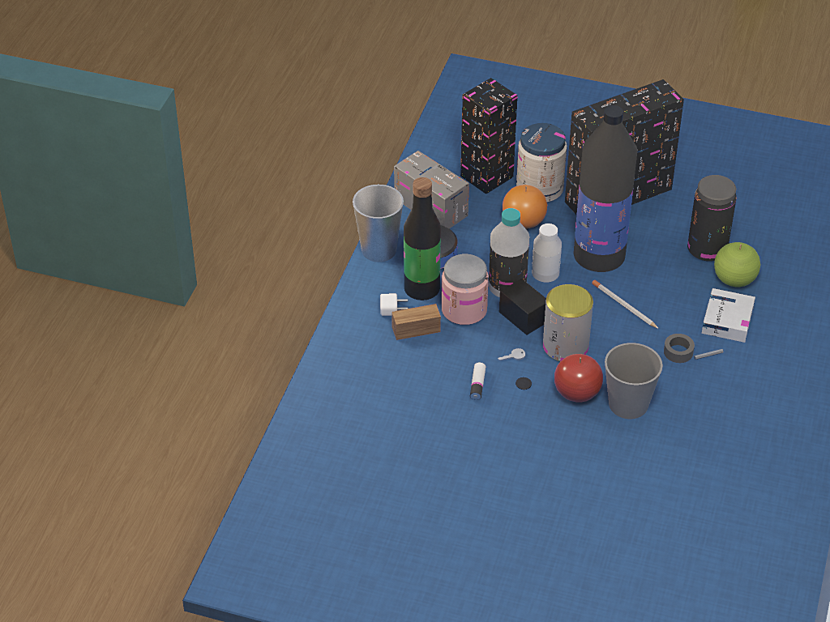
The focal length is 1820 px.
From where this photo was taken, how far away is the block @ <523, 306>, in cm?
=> 293 cm
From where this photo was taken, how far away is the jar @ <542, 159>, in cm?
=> 310 cm
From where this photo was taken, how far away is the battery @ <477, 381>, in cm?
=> 285 cm
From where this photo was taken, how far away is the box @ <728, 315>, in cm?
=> 294 cm
